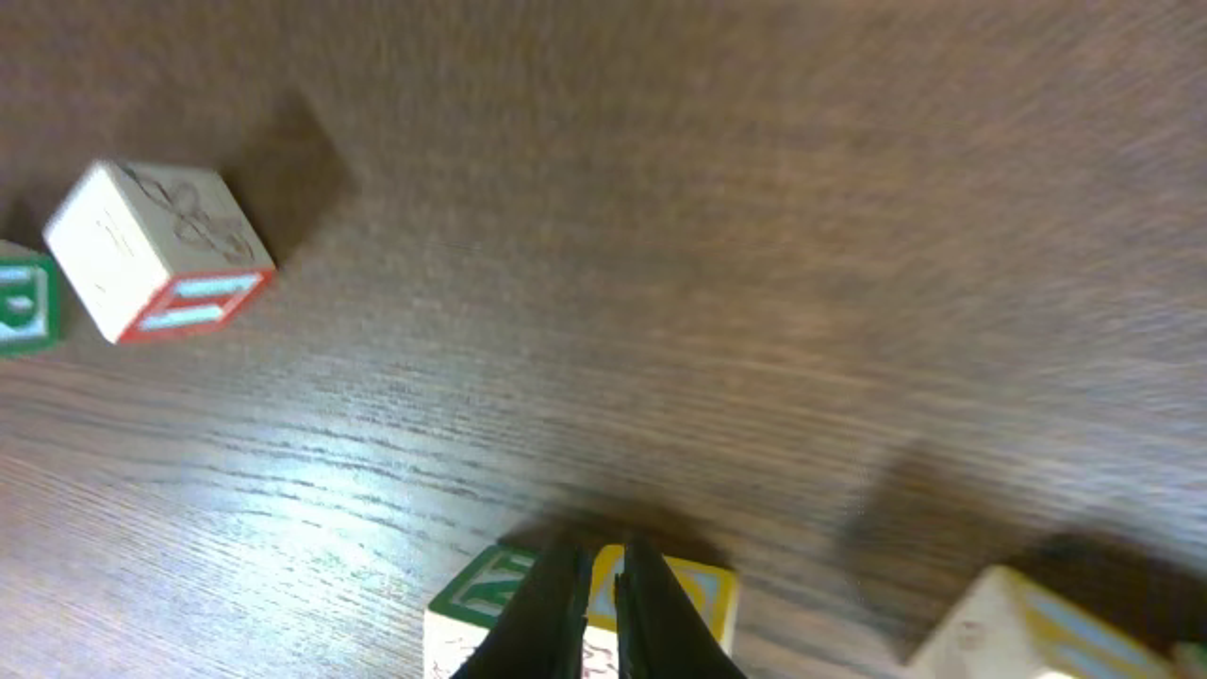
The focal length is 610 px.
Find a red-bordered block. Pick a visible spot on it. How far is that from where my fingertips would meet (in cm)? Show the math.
Where the fingertips would meet: at (596, 562), depth ~ 9.5 cm
Red-bordered block: at (163, 246), depth ~ 13.5 cm
Ahead = object depth - fingertip depth = 13.5 - 9.5 = 4.0 cm
Right of the fingertips ~ -9.6 cm
Down from the fingertips ~ -5.5 cm
Distance = sqrt(ahead**2 + right**2 + down**2) = sqrt(4.0**2 + (-9.6)**2 + (-5.5)**2) = 11.8 cm
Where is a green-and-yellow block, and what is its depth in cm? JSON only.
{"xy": [472, 602], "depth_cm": 12.8}
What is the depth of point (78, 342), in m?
0.193
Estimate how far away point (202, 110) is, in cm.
16.1
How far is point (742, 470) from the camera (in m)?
0.129
